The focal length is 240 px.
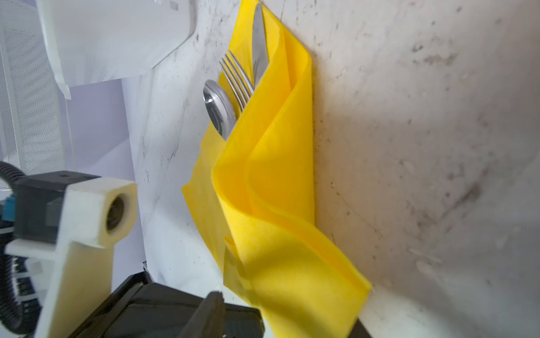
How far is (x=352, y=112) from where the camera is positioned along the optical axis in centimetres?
10.4

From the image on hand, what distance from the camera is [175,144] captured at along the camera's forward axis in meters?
0.308

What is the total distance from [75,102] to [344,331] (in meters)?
0.738

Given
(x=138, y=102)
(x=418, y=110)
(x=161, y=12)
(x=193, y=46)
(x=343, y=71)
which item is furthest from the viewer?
(x=138, y=102)

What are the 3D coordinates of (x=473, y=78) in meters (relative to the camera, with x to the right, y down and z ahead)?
(0.062, -0.026, 0.071)

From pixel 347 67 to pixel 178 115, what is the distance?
0.767 ft

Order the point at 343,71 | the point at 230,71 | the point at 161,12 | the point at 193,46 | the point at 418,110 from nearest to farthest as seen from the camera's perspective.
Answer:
the point at 418,110, the point at 343,71, the point at 230,71, the point at 161,12, the point at 193,46

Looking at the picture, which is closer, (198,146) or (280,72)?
(280,72)

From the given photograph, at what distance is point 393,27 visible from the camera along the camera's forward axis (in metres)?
0.087

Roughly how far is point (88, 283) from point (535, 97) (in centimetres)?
20.2

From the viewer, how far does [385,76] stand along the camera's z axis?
0.091m

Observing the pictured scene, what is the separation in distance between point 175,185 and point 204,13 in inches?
8.16

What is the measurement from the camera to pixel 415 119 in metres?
0.085

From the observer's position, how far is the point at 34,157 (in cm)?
45.2

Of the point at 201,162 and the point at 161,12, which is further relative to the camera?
the point at 201,162

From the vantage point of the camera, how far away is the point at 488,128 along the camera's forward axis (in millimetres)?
70

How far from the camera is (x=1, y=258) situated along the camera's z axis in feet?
0.425

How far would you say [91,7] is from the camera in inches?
6.00

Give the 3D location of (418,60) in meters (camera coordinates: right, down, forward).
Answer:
(0.052, -0.036, 0.082)

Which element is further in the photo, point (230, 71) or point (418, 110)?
point (230, 71)

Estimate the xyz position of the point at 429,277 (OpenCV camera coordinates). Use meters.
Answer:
(0.059, 0.038, 0.088)

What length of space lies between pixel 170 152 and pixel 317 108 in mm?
268

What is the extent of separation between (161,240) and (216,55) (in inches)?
14.45
